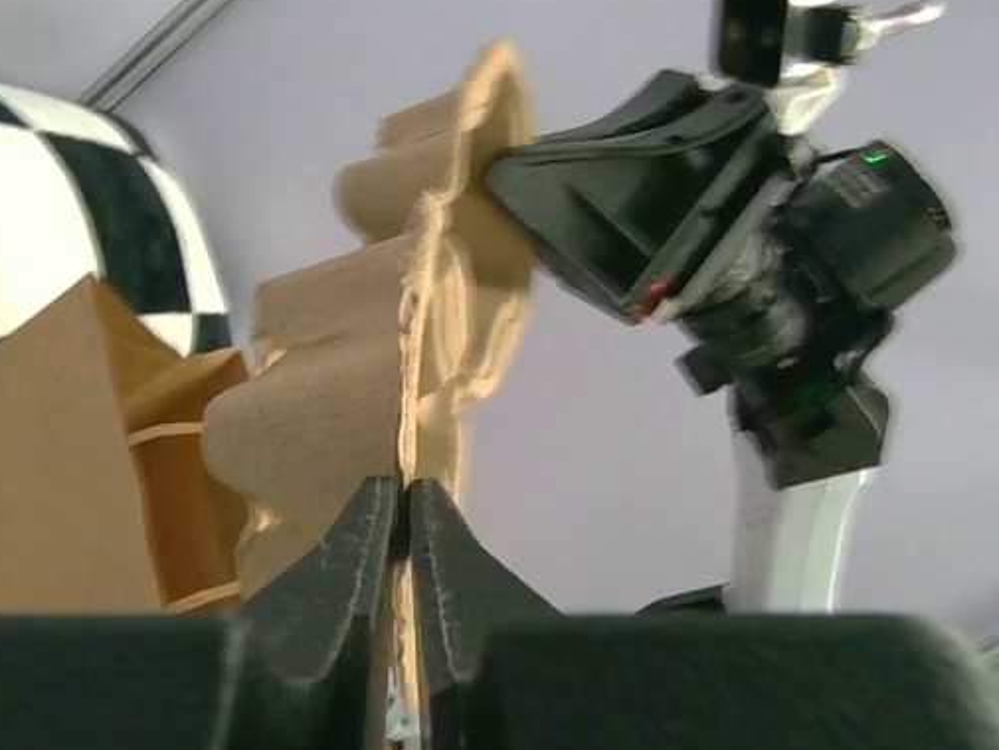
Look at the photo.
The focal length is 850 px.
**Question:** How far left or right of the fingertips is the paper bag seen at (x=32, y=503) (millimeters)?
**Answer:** 153 mm to the left.

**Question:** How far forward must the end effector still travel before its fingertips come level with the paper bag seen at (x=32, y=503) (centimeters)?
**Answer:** Roughly 9.8 cm.

